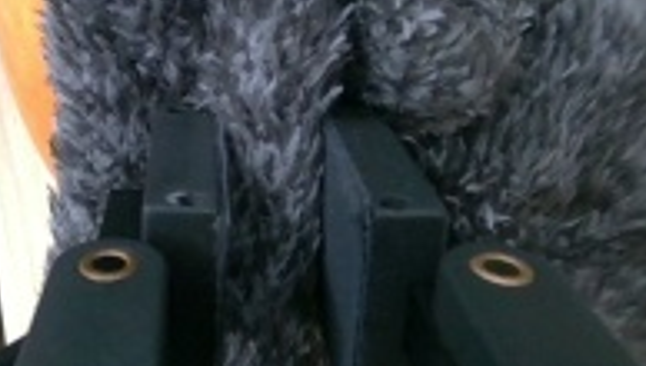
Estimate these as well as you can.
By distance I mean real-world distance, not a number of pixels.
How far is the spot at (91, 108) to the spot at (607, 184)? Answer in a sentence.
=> A string stretched from the spot at (91, 108) to the spot at (607, 184) would measure 0.068 m.
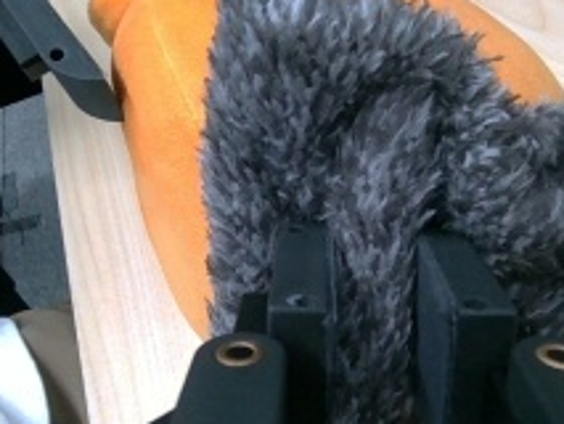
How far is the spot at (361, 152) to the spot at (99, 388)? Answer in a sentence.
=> A string stretched from the spot at (361, 152) to the spot at (99, 388) would measure 0.171 m.
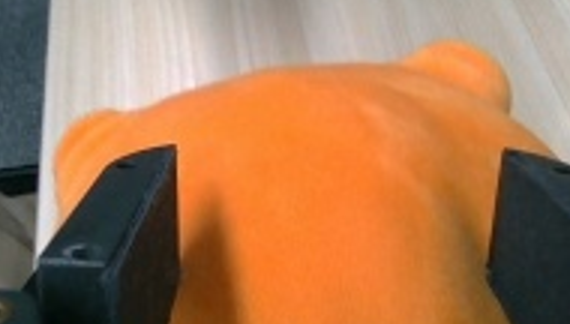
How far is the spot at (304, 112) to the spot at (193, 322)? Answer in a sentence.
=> A string stretched from the spot at (304, 112) to the spot at (193, 322) would measure 0.036 m.
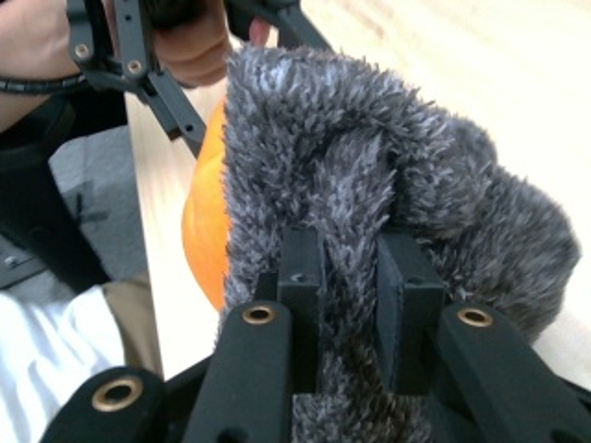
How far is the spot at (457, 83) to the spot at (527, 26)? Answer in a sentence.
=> A string stretched from the spot at (457, 83) to the spot at (527, 26) would measure 0.091 m.
